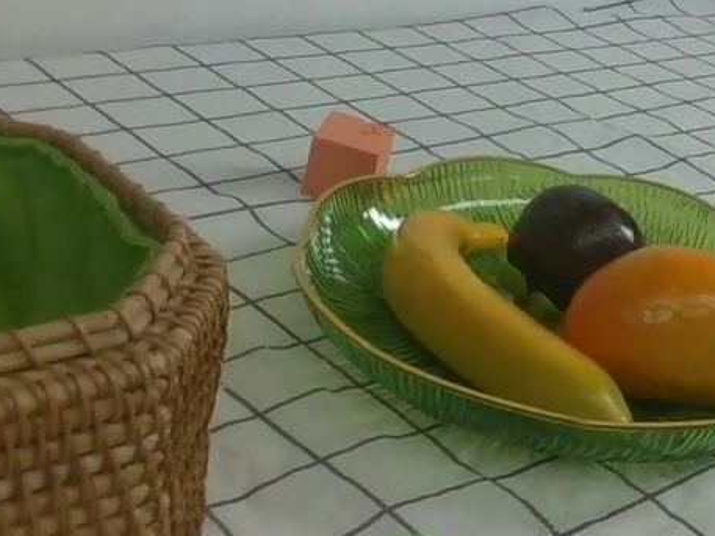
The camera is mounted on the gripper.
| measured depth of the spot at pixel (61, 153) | 46.4 cm |
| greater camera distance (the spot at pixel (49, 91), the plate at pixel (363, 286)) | the spot at pixel (49, 91) |
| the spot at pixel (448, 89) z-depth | 97.8 cm |
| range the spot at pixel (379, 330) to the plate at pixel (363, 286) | 3.3 cm |
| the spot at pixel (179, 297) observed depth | 38.5 cm |
